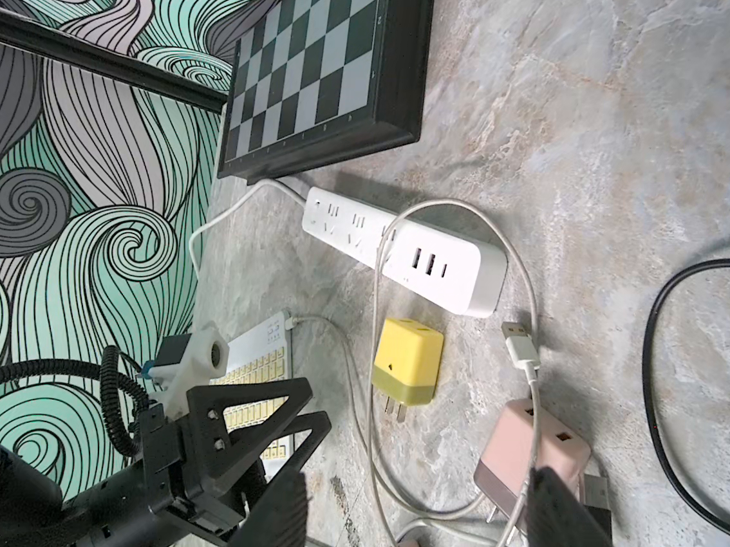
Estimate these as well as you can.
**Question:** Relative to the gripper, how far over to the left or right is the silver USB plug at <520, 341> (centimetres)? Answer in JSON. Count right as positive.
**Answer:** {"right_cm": 5.5}

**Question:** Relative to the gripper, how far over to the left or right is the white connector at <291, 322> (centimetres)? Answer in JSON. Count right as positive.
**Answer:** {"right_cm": -12.3}

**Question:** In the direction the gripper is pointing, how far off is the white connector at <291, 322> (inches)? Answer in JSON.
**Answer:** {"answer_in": 12.0}

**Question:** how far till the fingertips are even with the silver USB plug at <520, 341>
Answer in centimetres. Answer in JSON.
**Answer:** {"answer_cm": 11.1}

